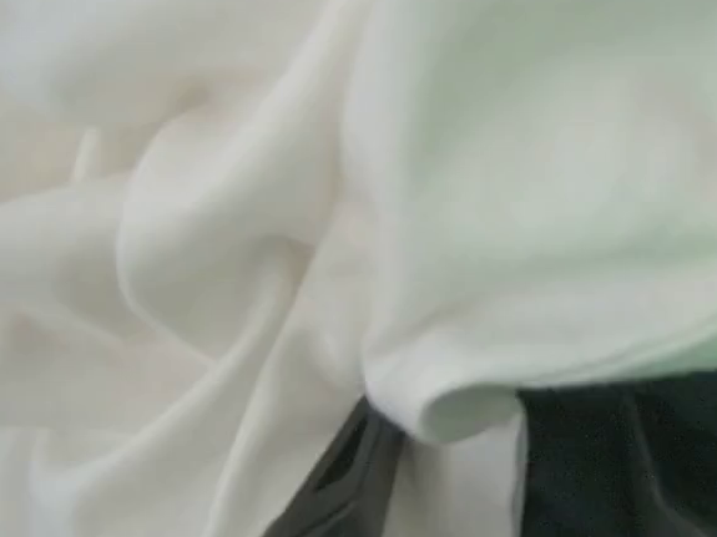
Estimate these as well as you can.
lens-to-point [182, 342] distance: 4 in
point [147, 419] / point [262, 323] distance: 1 in
camera-to-point [261, 393] distance: 4 in
distance camera to point [262, 323]: 4 in
camera-to-point [297, 446] distance: 4 in
